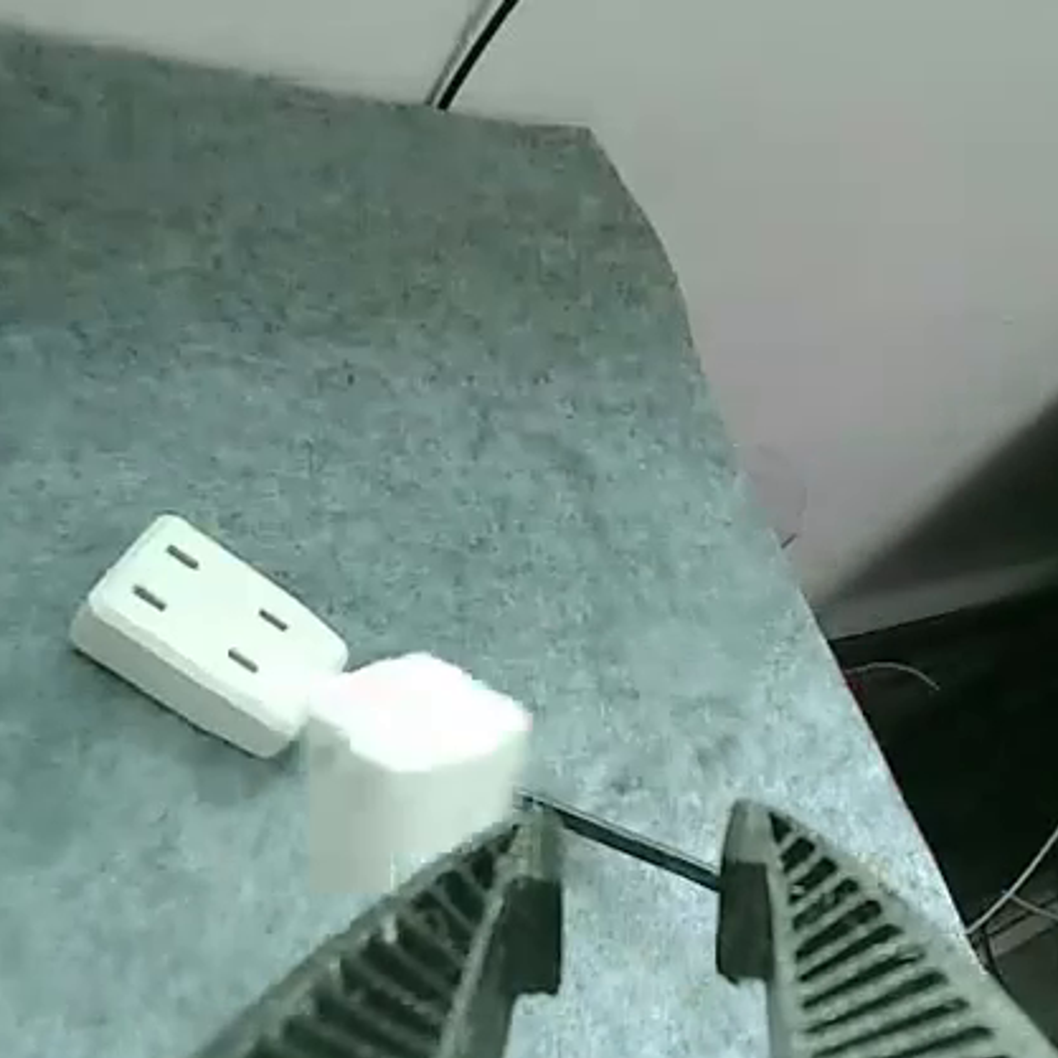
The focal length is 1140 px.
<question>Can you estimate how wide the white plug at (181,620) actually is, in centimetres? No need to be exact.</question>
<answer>About 3 centimetres</answer>
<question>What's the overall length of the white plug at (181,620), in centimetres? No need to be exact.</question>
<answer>About 5 centimetres</answer>
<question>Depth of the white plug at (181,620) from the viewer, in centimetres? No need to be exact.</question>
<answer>About 23 centimetres</answer>
